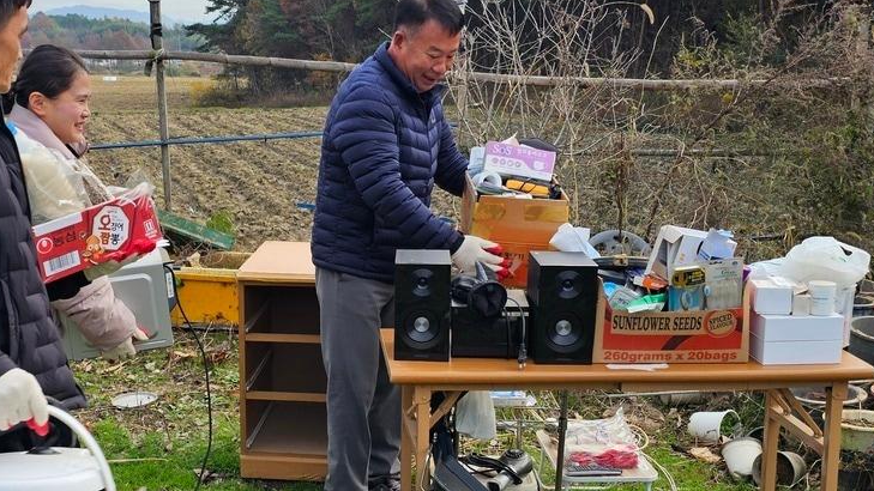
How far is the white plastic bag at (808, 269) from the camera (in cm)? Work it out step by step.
Edges: (750, 266), (851, 307)
Real size ≈ 32.1 cm
Apparent size = √((851 - 750)² + (307 - 266)²) = 109 px
Focal length ≈ 1060 px
Depth = focal length · real size / apparent size = 1060 · 32.1 / 109 = 312.2 cm
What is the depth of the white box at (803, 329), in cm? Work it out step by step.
Edges: (750, 329), (844, 330)
Real size ≈ 26.7 cm
Apparent size = √((844 - 750)² + (330 - 329)²) = 94 px
Depth = focal length · real size / apparent size = 1060 · 26.7 / 94 = 301.1 cm
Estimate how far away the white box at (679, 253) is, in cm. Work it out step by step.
Edges: (681, 226), (667, 285)
Real size ≈ 17.8 cm
Apparent size = √((681 - 667)² + (285 - 226)²) = 61 px
Depth = focal length · real size / apparent size = 1060 · 17.8 / 61 = 309.3 cm
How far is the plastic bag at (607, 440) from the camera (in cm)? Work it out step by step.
Edges: (564, 450), (641, 450)
Real size ≈ 28.0 cm
Apparent size = 641 - 564 = 77 px
Depth = focal length · real size / apparent size = 1060 · 28.0 / 77 = 385.5 cm
